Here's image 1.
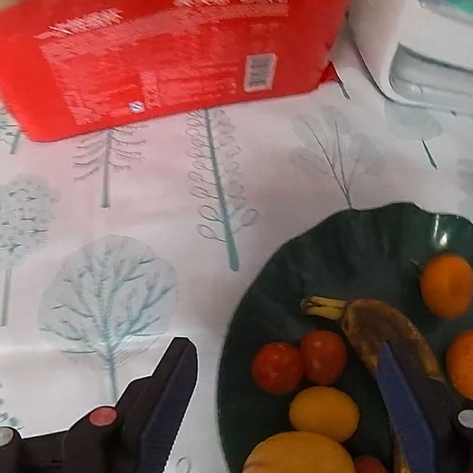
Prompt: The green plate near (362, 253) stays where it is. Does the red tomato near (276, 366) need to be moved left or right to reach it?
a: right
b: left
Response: a

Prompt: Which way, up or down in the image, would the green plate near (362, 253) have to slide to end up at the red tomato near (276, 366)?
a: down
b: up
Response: a

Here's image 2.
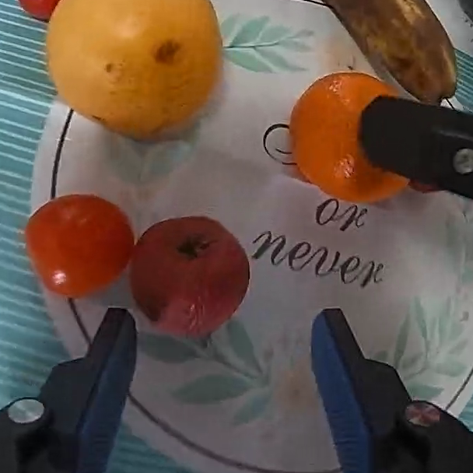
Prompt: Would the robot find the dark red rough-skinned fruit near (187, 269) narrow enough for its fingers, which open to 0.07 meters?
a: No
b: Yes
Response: b

